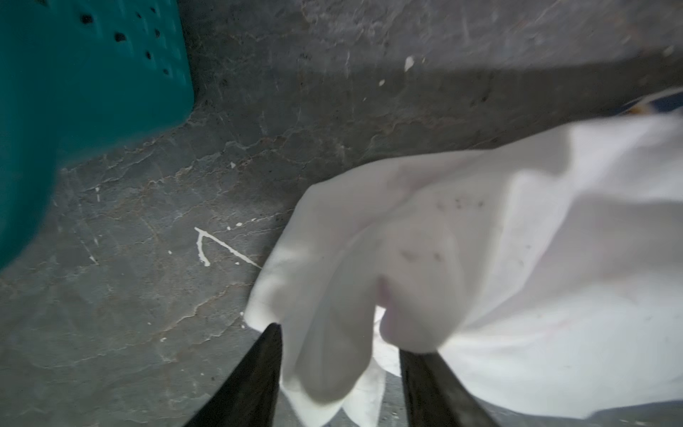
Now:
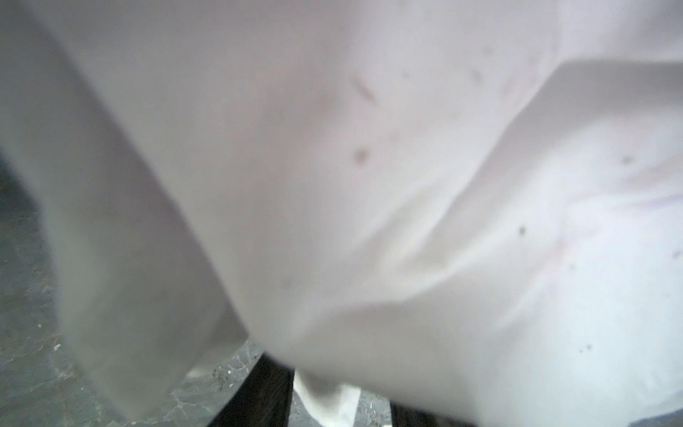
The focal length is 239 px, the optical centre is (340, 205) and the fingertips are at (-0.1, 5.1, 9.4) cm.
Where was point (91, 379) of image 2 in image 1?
[190, 363]
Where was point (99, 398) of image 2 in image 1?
[196, 377]
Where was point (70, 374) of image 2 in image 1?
[173, 359]
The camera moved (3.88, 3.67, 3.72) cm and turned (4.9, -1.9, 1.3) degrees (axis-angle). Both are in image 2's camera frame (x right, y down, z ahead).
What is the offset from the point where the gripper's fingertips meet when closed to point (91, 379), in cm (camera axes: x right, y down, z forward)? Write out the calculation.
Same point in image 1: (190, 363)
Lens distortion: small
Without the rotation = (190, 363) rotated by (-4.9, 1.9, -1.3) degrees = (196, 394)
Shift in x = 196 - 91 = 105 px
Pixels from centre = 196 - 340 = -144 px
Depth = (focal length × move right - pixels from centre × move ahead) / shift = (239 × 3.88 - (-144) × 3.72) / 105 = (927.32 - (-535.68)) / 105 = 1463 / 105 = 13.9 cm
Right of the camera ≈ -14.5 cm
Down from the camera ≈ 9.5 cm
From the fingertips = (right, down, depth) - fingertips = (-14.5, 9.5, 13.9) - (-0.1, 5.1, 9.4) = (-14.4, 4.4, 4.5) cm
Between the fingers? no
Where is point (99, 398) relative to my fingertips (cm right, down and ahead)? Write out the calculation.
Same point in image 1: (196, 377)
Lens distortion: small
Without the rotation = (196, 377) rotated by (-4.9, 1.9, -1.3) degrees = (201, 410)
Shift in x = 201 - 99 = 102 px
Pixels from centre = 201 - 340 = -139 px
Depth = (focal length × move right - pixels from centre × move ahead) / shift = (239 × 3.88 - (-139) × 3.72) / 102 = (927.32 - (-517.08)) / 102 = 1444.4 / 102 = 14.2 cm
Right of the camera ≈ -14.3 cm
Down from the camera ≈ 10.7 cm
From the fingertips = (right, down, depth) - fingertips = (-14.3, 10.7, 14.2) - (-0.1, 5.1, 9.4) = (-14.2, 5.6, 4.8) cm
Between the fingers? no
